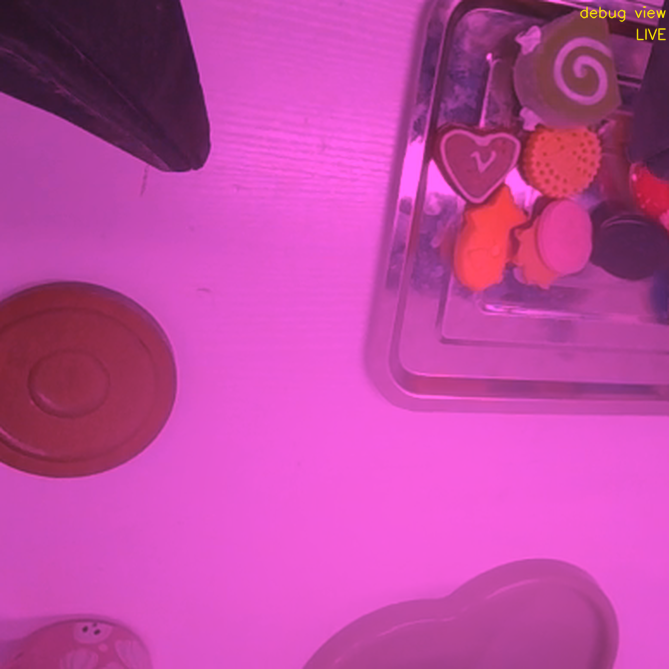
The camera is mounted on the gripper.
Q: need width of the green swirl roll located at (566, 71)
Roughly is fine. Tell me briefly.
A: Looks like 5 cm.
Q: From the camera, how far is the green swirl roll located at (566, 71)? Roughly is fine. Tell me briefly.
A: Roughly 39 cm.
